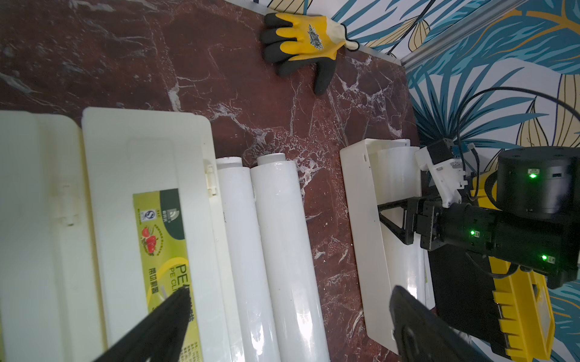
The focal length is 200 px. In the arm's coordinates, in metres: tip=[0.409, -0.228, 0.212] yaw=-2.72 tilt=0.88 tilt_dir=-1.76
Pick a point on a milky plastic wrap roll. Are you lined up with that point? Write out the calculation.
Milky plastic wrap roll: at (303, 344)
Where the gripper would land, going straight down: (220, 262)
Gap right in the image ≈ 0.116 m
Gap up in the image ≈ -0.103 m
Image right, in the arm's axes = (cos(yaw), sin(yaw)) = (cos(-2.72), sin(-2.72)) = (-0.912, -0.409)
Image up, in the arm's axes = (-sin(yaw), cos(yaw)) = (0.409, -0.912)
Move = gap right · image right + gap up · image up = 0.116 · (-0.912, -0.409) + (-0.103) · (0.409, -0.912) = (-0.148, 0.046) m
Goal = tip + move = (0.409, -0.228) + (-0.148, 0.046) = (0.261, -0.182) m
Length of the move = √((-0.148)² + 0.046²) = 0.155 m
Lined up (within 0.02 m)? 0.155 ≥ 0.02, so no
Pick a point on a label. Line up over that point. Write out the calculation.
Label: at (158, 207)
Where the gripper would land, going straight down: (220, 262)
Gap right in the image ≈ -0.053 m
Gap up in the image ≈ 0.043 m
Image right, in the arm's axes = (cos(yaw), sin(yaw)) = (cos(-2.72), sin(-2.72)) = (-0.912, -0.409)
Image up, in the arm's axes = (-sin(yaw), cos(yaw)) = (0.409, -0.912)
Move = gap right · image right + gap up · image up = -0.053 · (-0.912, -0.409) + 0.043 · (0.409, -0.912) = (0.066, -0.018) m
Goal = tip + move = (0.409, -0.228) + (0.066, -0.018) = (0.475, -0.246) m
Length of the move = √(0.066² + (-0.018)²) = 0.068 m
Lined up already (within 0.02 m)? 0.068 ≥ 0.02, so no
